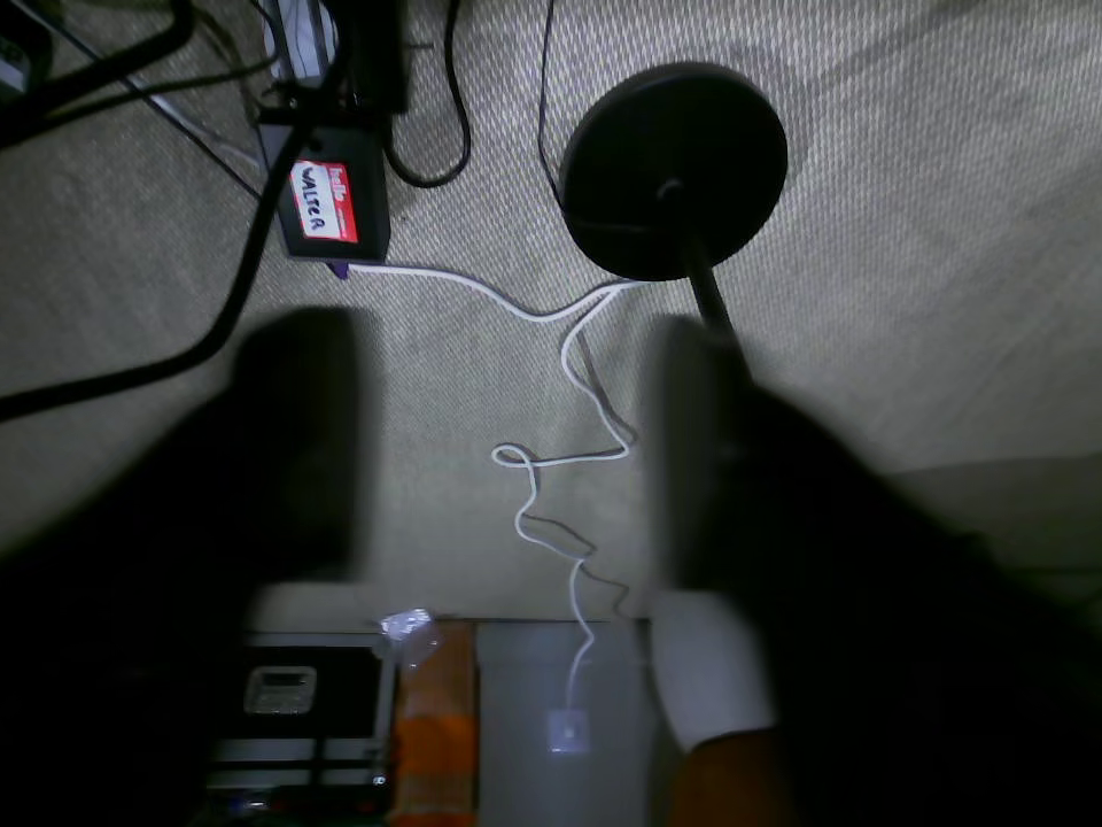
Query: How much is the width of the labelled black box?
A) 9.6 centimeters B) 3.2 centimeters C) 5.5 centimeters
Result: A) 9.6 centimeters
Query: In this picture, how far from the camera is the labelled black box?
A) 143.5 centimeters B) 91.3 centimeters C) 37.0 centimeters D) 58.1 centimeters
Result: D) 58.1 centimeters
